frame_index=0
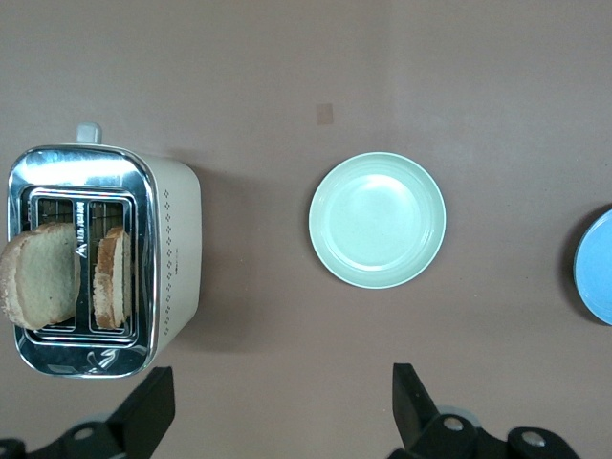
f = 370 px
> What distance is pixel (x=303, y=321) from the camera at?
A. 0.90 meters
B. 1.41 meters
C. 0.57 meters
C
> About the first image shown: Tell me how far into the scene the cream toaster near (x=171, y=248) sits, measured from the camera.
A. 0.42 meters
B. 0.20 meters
A
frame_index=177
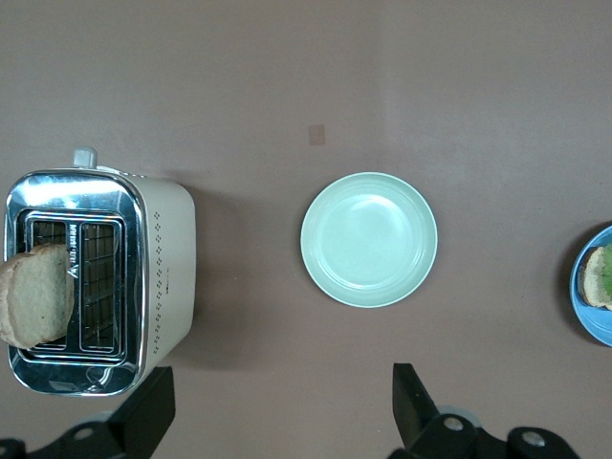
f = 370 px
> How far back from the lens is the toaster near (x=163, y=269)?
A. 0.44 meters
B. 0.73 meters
A
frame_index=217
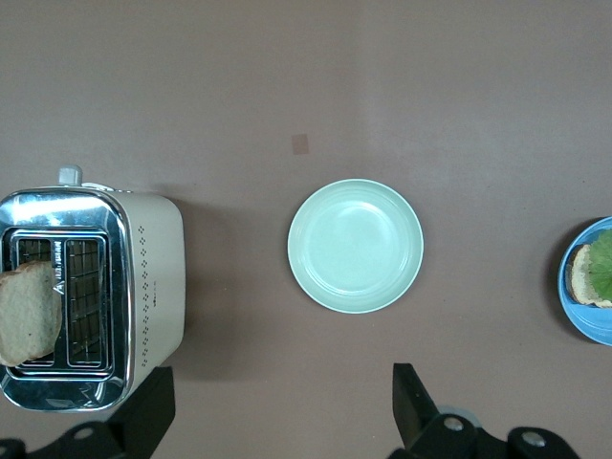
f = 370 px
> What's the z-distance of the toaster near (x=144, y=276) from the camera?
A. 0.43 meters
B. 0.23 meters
A
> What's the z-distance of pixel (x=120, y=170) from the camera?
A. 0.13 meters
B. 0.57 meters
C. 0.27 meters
B
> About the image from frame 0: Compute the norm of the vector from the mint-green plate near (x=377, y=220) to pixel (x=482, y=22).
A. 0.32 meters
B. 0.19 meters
A
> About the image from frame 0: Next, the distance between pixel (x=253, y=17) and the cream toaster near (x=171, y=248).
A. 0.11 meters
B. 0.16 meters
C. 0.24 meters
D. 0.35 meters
D
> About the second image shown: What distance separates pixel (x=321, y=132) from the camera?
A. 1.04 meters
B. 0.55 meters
B
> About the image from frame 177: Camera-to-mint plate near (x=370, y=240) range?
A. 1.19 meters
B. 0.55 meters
B
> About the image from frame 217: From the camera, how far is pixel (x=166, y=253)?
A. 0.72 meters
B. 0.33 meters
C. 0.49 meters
C
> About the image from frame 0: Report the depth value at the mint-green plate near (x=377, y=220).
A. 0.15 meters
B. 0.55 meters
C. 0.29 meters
B
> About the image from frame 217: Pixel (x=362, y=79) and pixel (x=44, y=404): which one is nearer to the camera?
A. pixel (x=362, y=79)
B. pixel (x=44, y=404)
B
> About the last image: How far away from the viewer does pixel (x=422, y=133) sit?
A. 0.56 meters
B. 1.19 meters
A
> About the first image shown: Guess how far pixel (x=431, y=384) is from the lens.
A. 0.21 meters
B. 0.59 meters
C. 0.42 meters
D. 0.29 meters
B
